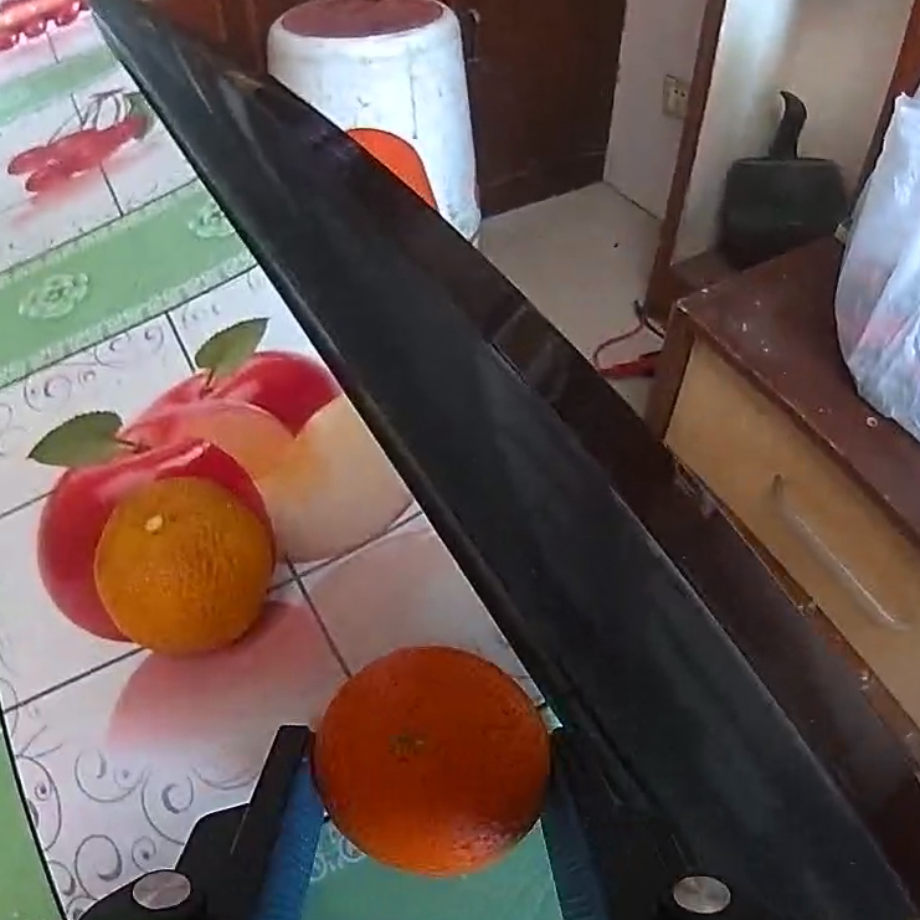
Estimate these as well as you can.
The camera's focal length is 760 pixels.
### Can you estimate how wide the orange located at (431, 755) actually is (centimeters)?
About 3.4 cm

